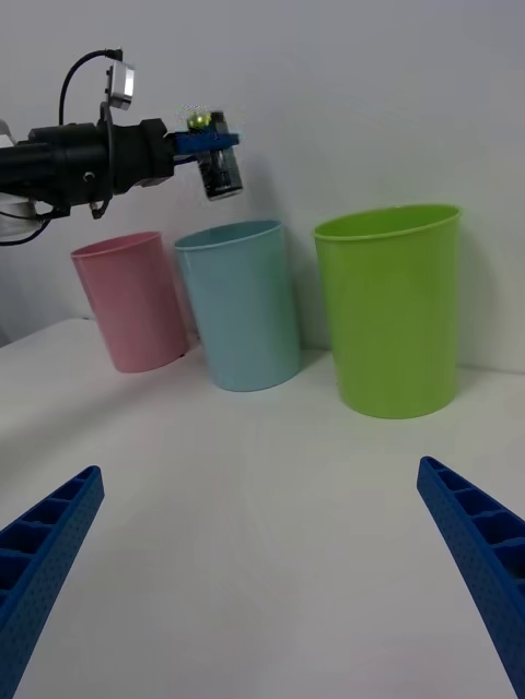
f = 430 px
which nearer the spot at [466, 134] vs the spot at [150, 113] = spot at [466, 134]
which nearer the spot at [350, 424] vs the spot at [62, 260] = spot at [350, 424]
which nearer the spot at [445, 490] vs the spot at [289, 500] = spot at [445, 490]
the spot at [473, 117] z distance from camera (centimetres) = 42
3D dist the spot at [350, 424] to the spot at [466, 134] (centimetres) = 33
